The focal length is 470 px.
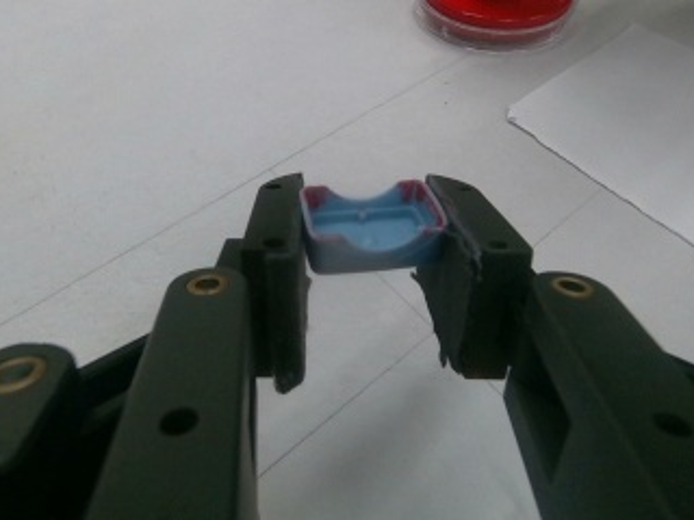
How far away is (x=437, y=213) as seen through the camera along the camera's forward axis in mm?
77

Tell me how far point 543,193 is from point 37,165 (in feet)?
0.67

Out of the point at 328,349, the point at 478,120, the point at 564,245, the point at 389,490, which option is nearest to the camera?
the point at 389,490

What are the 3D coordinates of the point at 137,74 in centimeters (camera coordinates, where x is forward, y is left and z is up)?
(22.5, 10.2, 9.0)

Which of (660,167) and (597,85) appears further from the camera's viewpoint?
(597,85)

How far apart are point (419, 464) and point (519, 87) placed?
17.1cm

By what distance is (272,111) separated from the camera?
209mm

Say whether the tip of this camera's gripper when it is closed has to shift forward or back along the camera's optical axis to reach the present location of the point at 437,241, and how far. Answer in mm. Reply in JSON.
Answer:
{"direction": "back", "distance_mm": 33}

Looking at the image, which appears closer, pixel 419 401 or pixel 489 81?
pixel 419 401

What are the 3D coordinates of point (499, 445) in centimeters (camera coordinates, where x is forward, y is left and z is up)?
(13.1, -4.2, -5.1)

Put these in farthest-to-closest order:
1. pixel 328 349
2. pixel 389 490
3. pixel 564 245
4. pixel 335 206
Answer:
pixel 564 245, pixel 328 349, pixel 389 490, pixel 335 206

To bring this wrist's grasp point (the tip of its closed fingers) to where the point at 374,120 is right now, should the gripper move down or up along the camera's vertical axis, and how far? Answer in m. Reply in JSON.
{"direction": "up", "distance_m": 0.056}

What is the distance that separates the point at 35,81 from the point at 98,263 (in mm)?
123

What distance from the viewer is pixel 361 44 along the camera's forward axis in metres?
0.24

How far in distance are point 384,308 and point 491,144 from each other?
3.54 inches

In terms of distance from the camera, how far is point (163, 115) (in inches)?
8.18

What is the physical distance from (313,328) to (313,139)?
0.287ft

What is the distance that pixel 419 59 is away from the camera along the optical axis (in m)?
0.23

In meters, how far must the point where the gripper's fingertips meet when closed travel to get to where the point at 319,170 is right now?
0.09

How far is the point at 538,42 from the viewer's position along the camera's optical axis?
9.10 inches

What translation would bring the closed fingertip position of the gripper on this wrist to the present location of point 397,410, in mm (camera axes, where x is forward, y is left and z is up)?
(29, -13, -48)

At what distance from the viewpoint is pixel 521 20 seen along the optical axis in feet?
0.72

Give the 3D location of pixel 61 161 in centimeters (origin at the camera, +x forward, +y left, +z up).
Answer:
(19.3, 12.0, 4.1)

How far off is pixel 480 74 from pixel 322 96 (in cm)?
7.5

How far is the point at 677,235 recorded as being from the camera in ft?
0.56

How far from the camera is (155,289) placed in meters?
0.16
